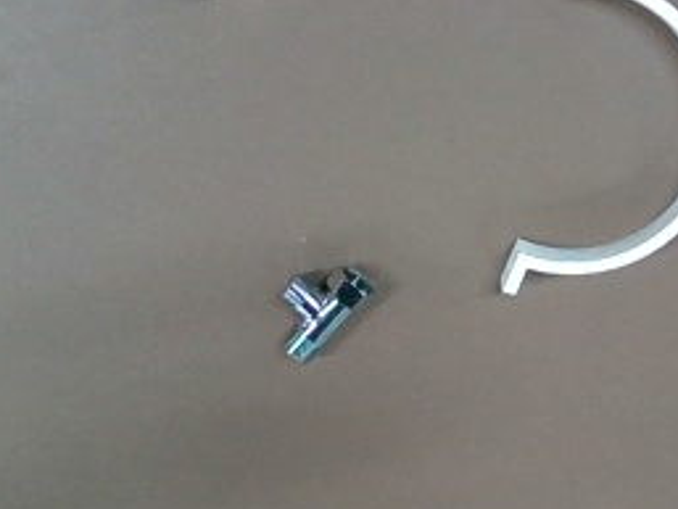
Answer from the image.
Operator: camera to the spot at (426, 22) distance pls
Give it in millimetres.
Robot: 541 millimetres
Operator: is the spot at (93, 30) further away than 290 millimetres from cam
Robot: Yes
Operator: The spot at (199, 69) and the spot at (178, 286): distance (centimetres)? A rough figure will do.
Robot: 12 centimetres
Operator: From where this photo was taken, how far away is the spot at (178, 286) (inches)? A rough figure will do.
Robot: 23 inches
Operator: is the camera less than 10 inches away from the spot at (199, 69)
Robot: No
